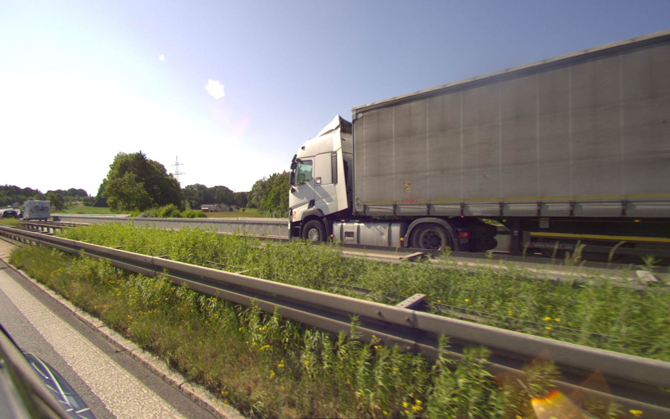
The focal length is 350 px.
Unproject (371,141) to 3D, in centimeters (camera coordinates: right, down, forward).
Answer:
(112, -174, 933)

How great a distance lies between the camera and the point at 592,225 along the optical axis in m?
7.53

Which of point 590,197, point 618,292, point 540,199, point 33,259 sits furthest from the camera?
point 33,259

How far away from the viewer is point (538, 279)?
273cm

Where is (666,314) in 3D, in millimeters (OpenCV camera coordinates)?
(1918, 586, 1983)

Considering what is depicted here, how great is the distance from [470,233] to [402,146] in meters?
2.62

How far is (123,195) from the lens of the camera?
5749 centimetres

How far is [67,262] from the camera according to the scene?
849 centimetres

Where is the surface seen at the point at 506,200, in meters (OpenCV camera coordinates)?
(3.56, -0.16, 7.02)

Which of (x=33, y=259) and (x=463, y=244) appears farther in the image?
(x=33, y=259)

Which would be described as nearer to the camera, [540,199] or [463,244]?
[540,199]

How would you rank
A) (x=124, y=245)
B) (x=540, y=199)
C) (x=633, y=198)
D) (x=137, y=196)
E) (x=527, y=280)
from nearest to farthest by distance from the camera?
(x=527, y=280), (x=633, y=198), (x=540, y=199), (x=124, y=245), (x=137, y=196)

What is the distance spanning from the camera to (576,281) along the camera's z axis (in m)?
2.67

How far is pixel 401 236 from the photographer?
881 cm

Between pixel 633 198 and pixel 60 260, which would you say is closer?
pixel 633 198

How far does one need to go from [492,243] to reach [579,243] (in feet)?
16.2

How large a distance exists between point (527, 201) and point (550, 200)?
38 cm

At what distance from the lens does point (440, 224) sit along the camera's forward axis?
861cm

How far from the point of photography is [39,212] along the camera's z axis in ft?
148

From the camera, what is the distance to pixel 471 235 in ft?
26.0

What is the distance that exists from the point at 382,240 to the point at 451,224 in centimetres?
172

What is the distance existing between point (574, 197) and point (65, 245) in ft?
36.0

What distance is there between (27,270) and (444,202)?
979 centimetres
